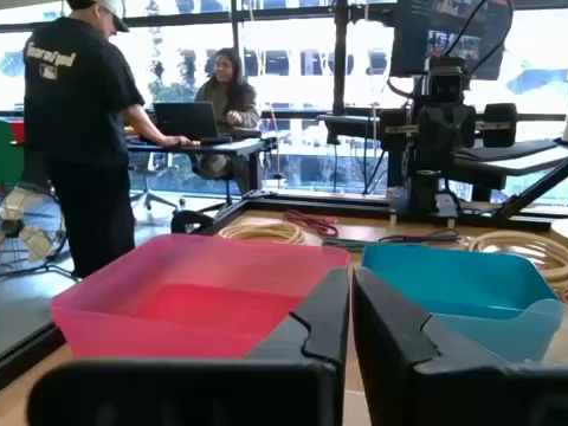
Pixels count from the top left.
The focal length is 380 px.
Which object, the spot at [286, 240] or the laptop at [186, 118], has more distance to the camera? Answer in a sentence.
Of the pair the spot at [286, 240] and the laptop at [186, 118], the one farther out is the laptop at [186, 118].
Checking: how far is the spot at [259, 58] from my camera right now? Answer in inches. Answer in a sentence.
Looking through the camera, the spot at [259, 58] is about 138.2 inches away.
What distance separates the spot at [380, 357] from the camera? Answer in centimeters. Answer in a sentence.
From where the picture was taken, the spot at [380, 357] is about 7.3 centimeters away.
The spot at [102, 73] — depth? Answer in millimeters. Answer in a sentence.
The camera sees the spot at [102, 73] at a depth of 1519 millimeters.
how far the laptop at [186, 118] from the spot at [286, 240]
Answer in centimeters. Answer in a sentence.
The segment joining the laptop at [186, 118] and the spot at [286, 240] has a length of 196.4 centimeters.
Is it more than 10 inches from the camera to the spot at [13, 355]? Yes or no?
Yes.
